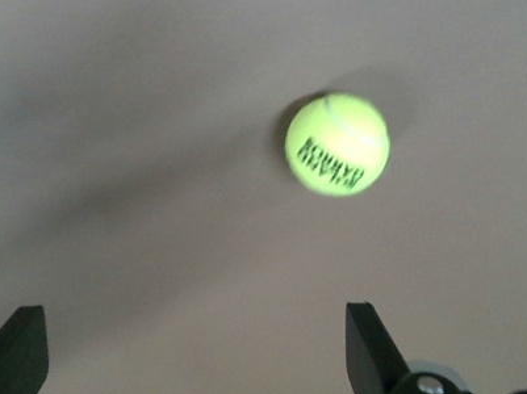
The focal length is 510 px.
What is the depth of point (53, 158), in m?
0.365
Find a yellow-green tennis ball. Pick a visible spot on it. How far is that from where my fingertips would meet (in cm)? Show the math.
Where the fingertips would meet: pixel (196, 313), depth ~ 16.4 cm
Yellow-green tennis ball: pixel (337, 135), depth ~ 31.8 cm
Forward = object depth - fingertip depth = 31.8 - 16.4 = 15.4 cm
Right of the fingertips ~ 7.7 cm
Down from the fingertips ~ -5.5 cm
Straight-line distance = sqrt(forward**2 + right**2 + down**2) = sqrt(15.4**2 + 7.7**2 + (-5.5)**2) = 18.1 cm
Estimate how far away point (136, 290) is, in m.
0.411
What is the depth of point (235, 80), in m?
0.358
